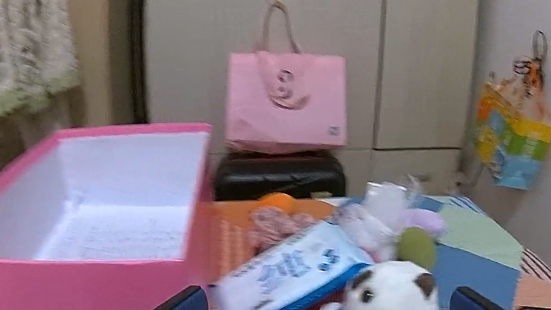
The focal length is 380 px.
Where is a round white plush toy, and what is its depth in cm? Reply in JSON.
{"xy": [391, 301], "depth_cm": 23.2}
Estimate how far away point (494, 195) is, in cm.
115.8
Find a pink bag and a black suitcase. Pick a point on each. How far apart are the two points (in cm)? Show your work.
Pink bag: at (285, 104), depth ≈ 99.2 cm
Black suitcase: at (245, 176), depth ≈ 96.2 cm
Difference in the image plane ≈ 21.6 cm
Depth difference = 99.2 - 96.2 = 3.0 cm
Distance = sqrt(difference in the image plane^2 + depth difference^2) = sqrt(21.6^2 + 3.0^2) = 21.8 cm
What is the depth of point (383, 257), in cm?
33.5
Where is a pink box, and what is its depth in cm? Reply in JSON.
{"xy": [95, 225], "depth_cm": 40.2}
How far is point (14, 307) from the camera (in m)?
0.170
